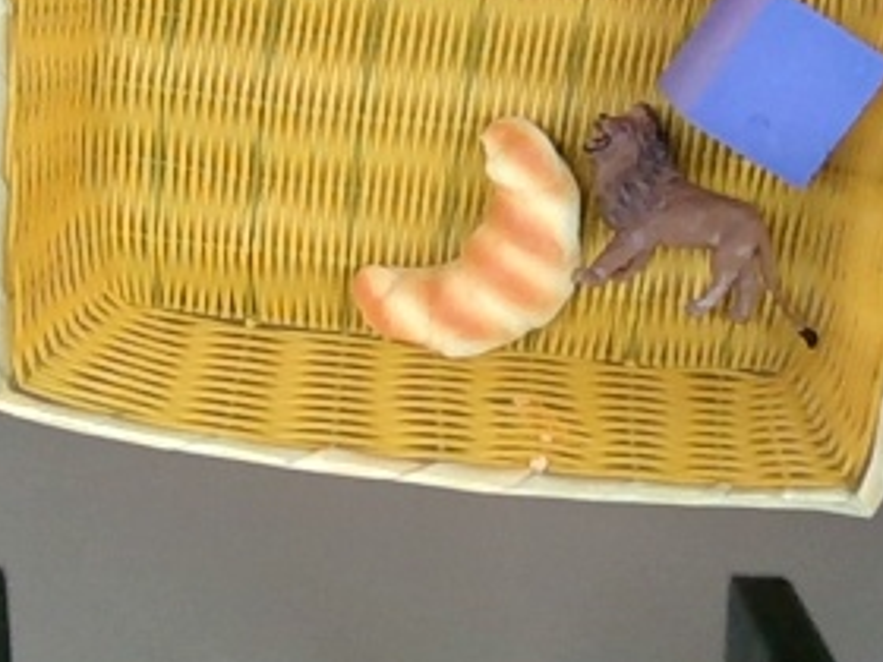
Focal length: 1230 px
If the picture were gradually cropped from its right side, which of the purple block near column 774, row 77 or the striped croissant would survive longer?

The striped croissant.

Within the frame, could more equal-width items be lined up side by side to the left of the purple block near column 774, row 77 than to its right?

Yes.

